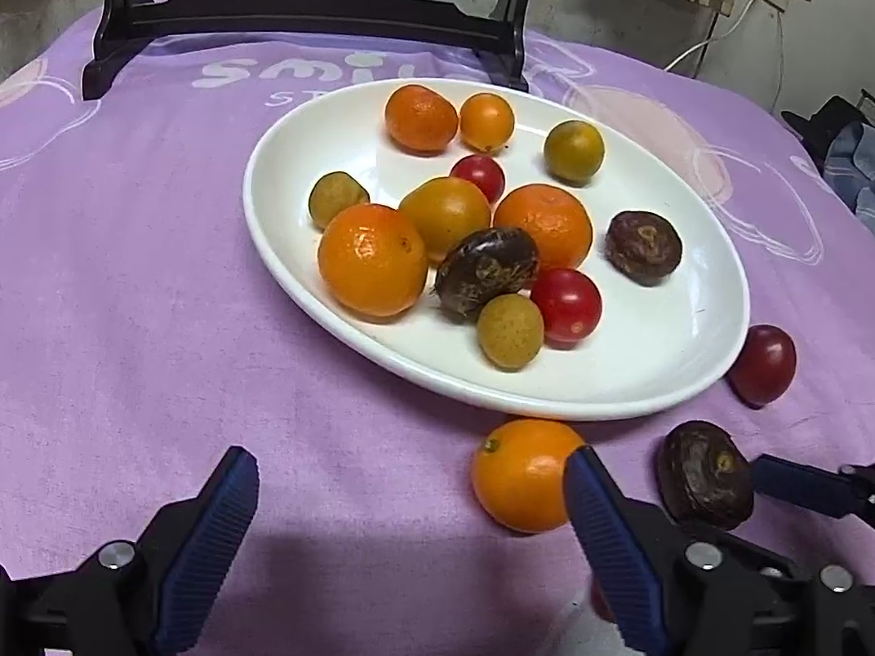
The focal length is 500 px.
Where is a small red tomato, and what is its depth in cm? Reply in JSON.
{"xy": [568, 300], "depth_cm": 18.8}
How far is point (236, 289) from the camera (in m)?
0.20
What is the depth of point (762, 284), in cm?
27.5
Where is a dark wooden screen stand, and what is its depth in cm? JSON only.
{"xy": [427, 20], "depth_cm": 36.8}
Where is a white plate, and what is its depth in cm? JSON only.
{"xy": [668, 340], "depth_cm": 21.6}
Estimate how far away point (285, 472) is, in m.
0.16
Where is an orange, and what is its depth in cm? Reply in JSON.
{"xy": [518, 466], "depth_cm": 14.1}
